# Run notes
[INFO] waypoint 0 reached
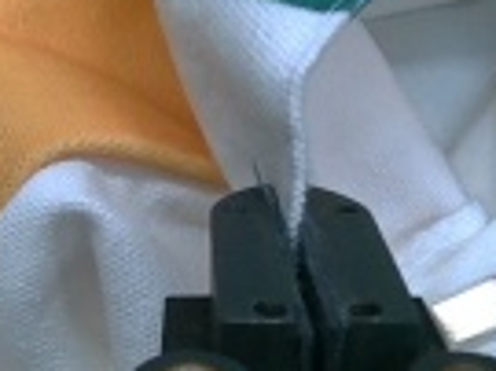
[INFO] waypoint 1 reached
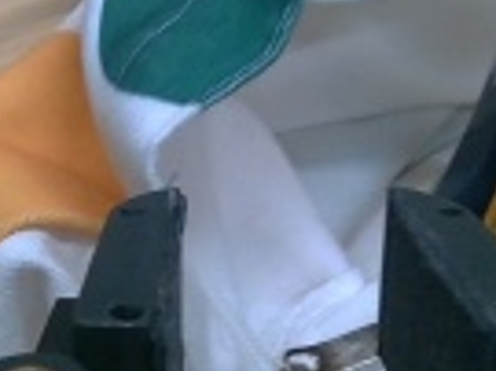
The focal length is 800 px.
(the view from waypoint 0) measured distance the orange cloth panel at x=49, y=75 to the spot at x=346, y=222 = 2.4 inches
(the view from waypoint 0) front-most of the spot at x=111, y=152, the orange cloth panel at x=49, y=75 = the spot at x=111, y=152
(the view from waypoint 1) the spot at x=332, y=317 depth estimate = 6.6 inches
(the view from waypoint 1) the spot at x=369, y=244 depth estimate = 8.8 inches
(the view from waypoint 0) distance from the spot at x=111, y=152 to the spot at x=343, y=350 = 1.9 inches
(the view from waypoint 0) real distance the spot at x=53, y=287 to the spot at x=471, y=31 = 5.4 inches
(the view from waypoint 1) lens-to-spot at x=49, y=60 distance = 7.1 inches
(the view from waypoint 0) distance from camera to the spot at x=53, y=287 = 4.3 inches
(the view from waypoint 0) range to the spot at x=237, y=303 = 3.2 inches
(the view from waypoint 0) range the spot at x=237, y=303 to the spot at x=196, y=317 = 0.3 inches
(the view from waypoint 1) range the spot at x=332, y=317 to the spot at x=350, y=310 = 0.2 inches
